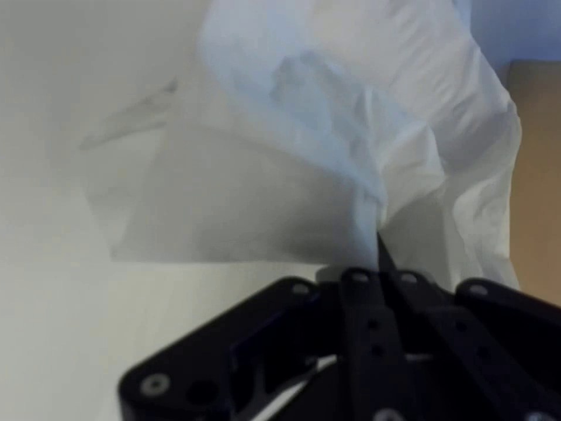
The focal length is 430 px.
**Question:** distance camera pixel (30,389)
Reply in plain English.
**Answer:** In this image, the depth of pixel (30,389) is roughly 172 mm.

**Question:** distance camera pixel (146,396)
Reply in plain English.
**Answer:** In this image, the depth of pixel (146,396) is roughly 82 mm.

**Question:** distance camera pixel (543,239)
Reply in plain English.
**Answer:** In this image, the depth of pixel (543,239) is roughly 242 mm.

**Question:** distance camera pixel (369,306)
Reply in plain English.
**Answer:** In this image, the depth of pixel (369,306) is roughly 106 mm.

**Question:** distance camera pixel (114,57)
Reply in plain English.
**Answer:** In this image, the depth of pixel (114,57) is roughly 144 mm.

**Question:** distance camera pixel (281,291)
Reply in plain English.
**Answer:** In this image, the depth of pixel (281,291) is roughly 118 mm.

